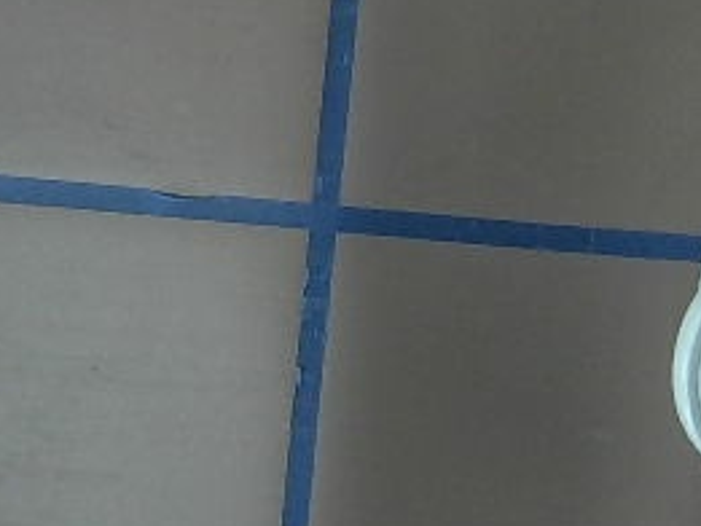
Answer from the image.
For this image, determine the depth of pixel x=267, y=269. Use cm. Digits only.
45.6
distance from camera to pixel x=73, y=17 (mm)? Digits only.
436
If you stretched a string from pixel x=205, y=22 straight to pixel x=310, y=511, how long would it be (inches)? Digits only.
7.3
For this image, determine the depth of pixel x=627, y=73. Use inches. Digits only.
17.5
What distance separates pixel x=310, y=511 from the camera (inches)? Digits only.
18.7
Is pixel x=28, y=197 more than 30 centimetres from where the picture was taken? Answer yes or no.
Yes
